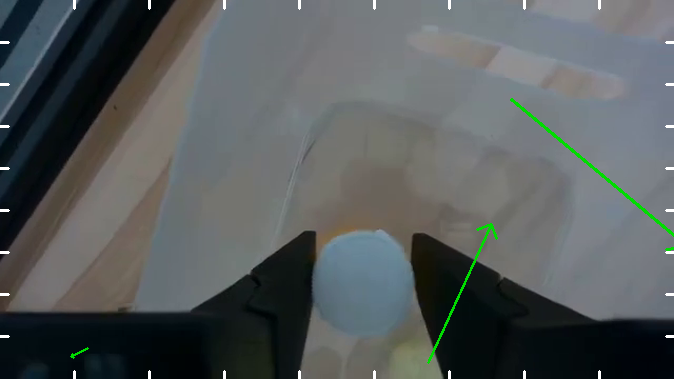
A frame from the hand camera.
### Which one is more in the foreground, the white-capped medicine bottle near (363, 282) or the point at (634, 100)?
The white-capped medicine bottle near (363, 282).

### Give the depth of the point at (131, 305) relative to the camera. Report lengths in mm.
153 mm.

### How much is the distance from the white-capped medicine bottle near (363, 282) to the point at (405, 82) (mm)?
86 mm.

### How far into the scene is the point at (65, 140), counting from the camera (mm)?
149 mm.

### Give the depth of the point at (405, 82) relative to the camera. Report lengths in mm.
137 mm.

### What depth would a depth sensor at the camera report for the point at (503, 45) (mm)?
133 mm.

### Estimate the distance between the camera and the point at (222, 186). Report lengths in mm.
146 mm.

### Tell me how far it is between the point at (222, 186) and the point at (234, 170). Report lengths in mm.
9 mm.

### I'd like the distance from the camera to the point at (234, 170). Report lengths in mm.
145 mm.

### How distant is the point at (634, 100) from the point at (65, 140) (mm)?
236 mm.

